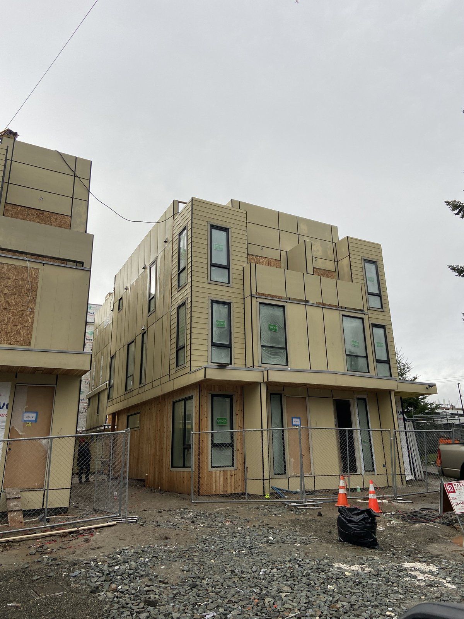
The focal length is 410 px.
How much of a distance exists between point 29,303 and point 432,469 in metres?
16.6

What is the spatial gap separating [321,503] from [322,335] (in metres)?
6.56

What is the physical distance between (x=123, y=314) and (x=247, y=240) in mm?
9688

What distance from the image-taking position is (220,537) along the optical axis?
7.37m

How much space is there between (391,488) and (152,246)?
46.0 feet

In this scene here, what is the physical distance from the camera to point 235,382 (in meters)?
13.2

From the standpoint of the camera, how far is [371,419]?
15922 millimetres

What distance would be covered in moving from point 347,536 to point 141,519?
4.28 metres

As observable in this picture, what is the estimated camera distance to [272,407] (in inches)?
555

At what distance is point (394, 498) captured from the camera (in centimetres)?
1140

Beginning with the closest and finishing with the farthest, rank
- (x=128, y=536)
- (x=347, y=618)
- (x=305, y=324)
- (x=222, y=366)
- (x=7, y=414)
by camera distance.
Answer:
(x=347, y=618)
(x=128, y=536)
(x=7, y=414)
(x=222, y=366)
(x=305, y=324)

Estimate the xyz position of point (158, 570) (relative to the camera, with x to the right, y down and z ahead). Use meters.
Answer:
(-1.00, 3.53, 5.61)

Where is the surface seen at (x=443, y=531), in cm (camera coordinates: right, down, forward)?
(412, 432, 808)

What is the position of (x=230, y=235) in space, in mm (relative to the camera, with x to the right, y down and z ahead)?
(-66, -2782, 15664)

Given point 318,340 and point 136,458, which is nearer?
point 318,340

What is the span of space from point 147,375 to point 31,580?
1247 cm

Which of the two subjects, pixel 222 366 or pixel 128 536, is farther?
pixel 222 366

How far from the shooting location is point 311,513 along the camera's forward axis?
948 centimetres

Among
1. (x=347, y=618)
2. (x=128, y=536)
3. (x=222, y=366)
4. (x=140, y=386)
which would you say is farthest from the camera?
(x=140, y=386)

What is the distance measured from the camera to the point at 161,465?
15.4m

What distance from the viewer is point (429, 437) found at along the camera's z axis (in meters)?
13.8

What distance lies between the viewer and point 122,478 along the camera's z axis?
8.37 meters

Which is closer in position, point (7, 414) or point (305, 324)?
point (7, 414)
